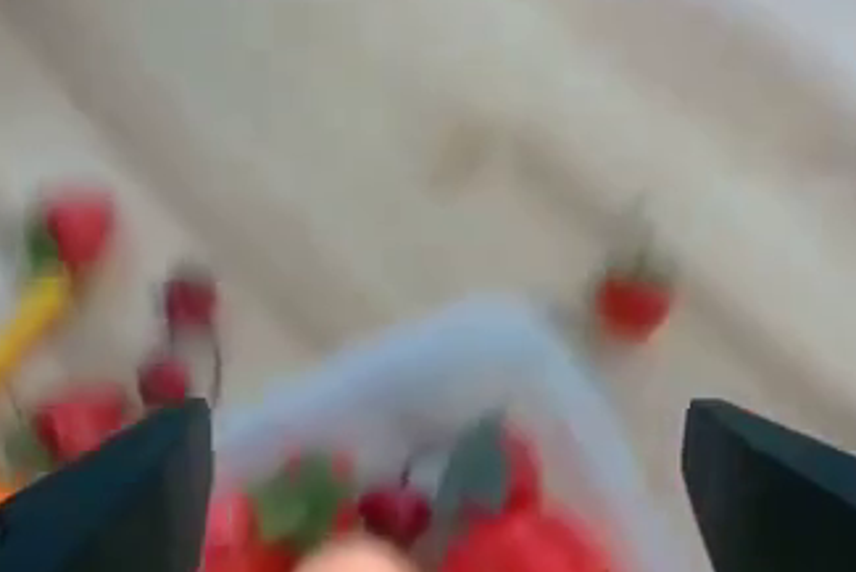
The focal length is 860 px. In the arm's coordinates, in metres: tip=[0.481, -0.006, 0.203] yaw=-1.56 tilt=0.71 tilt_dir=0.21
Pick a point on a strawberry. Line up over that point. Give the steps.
Strawberry: at (630, 299)
Spot straight below the gripper: (514, 524)
Offset right in the image: about 0.044 m
Offset up in the image: about 0.080 m
Image right, in the arm's axes = (cos(yaw), sin(yaw)) = (cos(-1.56), sin(-1.56)) = (0.011, -1.000)
Image up, in the arm's axes = (-sin(yaw), cos(yaw)) = (1.000, 0.011)
Move = offset right * image right + offset up * image up = 0.044 * (0.011, -1.000) + 0.080 * (1.000, 0.011) = (0.080, -0.043) m
New position = tip + move = (0.481, -0.006) + (0.080, -0.043) = (0.561, -0.049) m
Length of the move = sqrt(0.080^2 + (-0.043)^2) = 0.091 m
Lined up already (within 0.02 m)? 0.091 >= 0.02, so no
